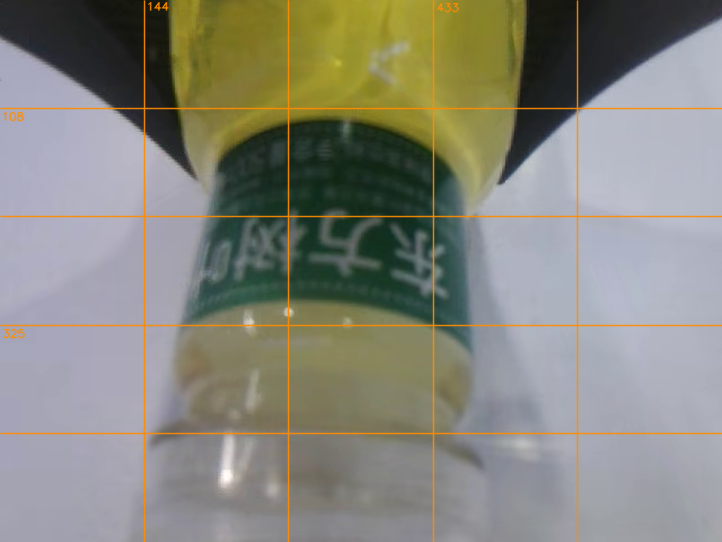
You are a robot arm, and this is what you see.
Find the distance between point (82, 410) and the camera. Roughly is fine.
0.11 metres
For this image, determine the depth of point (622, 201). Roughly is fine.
0.13 metres
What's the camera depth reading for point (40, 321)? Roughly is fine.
0.13 metres
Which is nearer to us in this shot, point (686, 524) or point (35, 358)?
point (686, 524)
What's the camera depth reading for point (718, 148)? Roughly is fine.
0.14 metres
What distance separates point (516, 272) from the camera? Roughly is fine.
0.13 metres
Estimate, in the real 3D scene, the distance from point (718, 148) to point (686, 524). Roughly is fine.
0.10 metres
